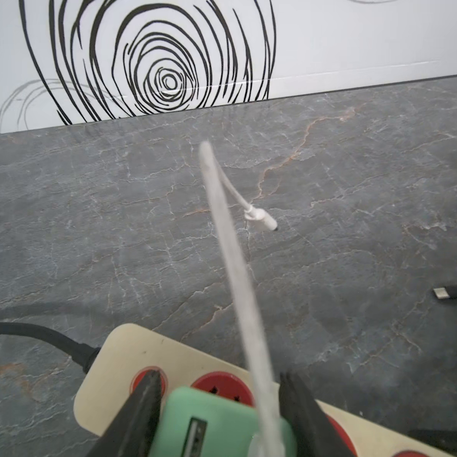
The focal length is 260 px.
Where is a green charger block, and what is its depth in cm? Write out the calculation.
Location: (207, 426)
Edge pixels: (158, 424), (258, 424)
Size in pixels = 258 - 158 = 100 px
Actual size ≈ 2.9 cm
Depth = focal length * actual size / size in pixels = 260 * 2.9 / 100 = 7.5 cm
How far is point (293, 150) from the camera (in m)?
0.29
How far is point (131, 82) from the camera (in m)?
0.36
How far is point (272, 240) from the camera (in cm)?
22.6
